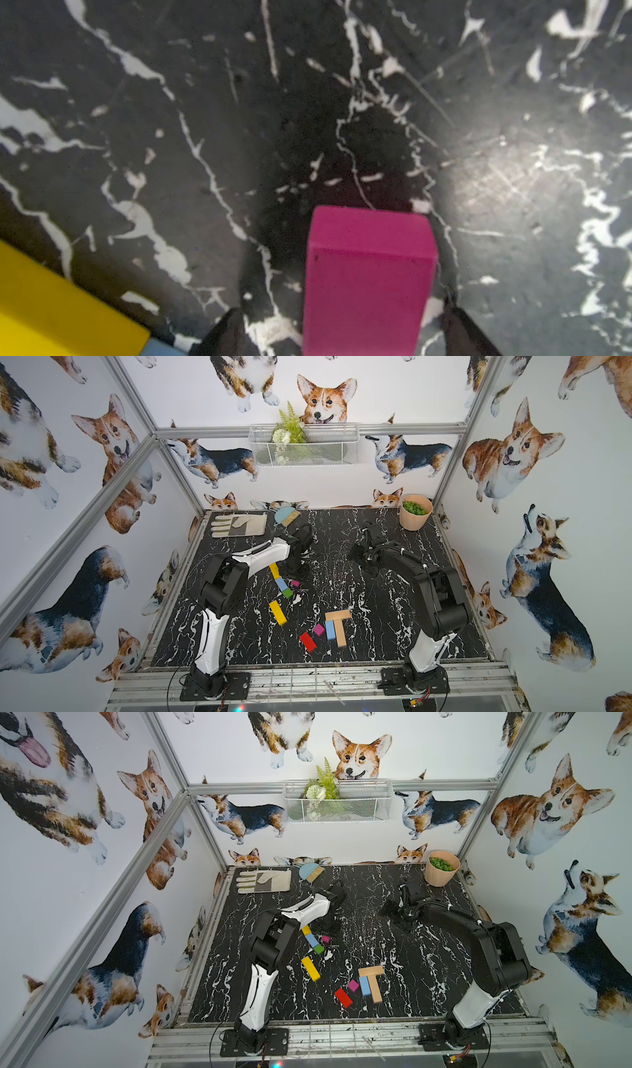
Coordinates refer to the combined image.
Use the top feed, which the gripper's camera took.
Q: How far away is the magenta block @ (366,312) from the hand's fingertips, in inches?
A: 1.0
